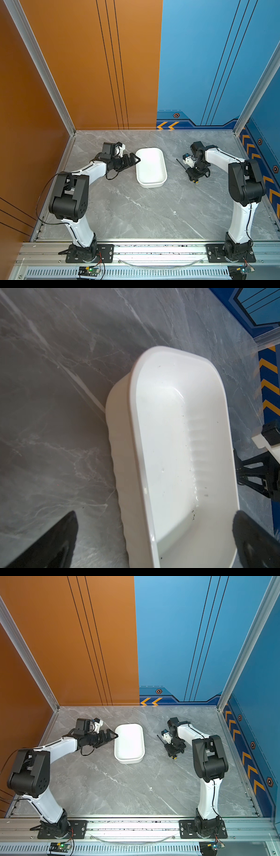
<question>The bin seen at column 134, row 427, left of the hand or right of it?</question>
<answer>Left</answer>
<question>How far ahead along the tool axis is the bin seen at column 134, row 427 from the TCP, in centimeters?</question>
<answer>About 4.6cm</answer>
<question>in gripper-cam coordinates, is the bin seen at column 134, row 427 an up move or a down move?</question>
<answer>Up</answer>
